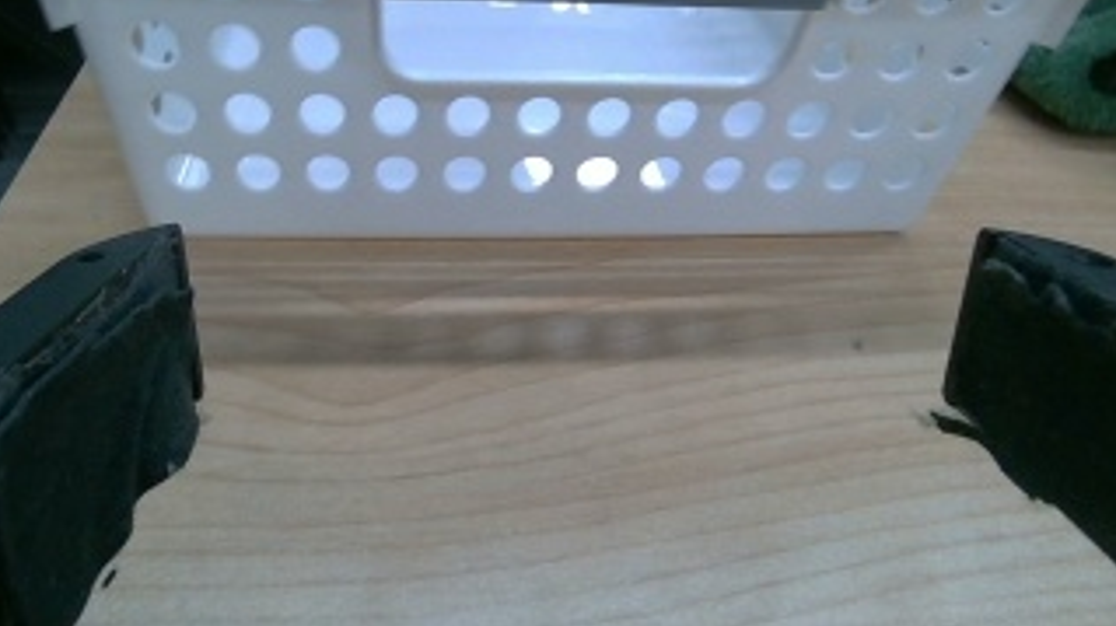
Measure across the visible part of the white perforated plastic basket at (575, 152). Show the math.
Physical size ≈ 19.3 cm
Opposite edges: (78, 29), (1065, 29)
Size in the image = 1065 − 78 = 987 px
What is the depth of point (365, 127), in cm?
15.8
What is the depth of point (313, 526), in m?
0.128
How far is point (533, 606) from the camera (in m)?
0.121
